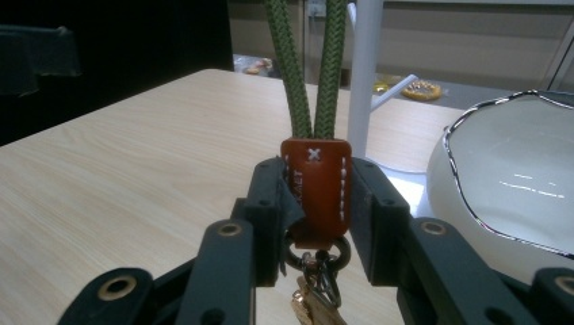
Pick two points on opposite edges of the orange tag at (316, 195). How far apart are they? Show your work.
True size ≈ 3.2 cm
Opposite edges: (316, 140), (316, 248)
Apparent size = 248 − 140 = 108 px
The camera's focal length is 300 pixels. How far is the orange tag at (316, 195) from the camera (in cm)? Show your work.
Distance from the camera = focal length × true size / apparent size = 300 × 3.2 / 108 = 8.9 cm
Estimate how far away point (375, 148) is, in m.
0.375
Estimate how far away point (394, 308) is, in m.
0.201
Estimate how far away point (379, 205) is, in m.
0.066
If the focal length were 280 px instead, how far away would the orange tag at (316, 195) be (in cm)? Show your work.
Distance from the camera = focal length × true size / apparent size = 280 × 3.2 / 108 = 8.3 cm
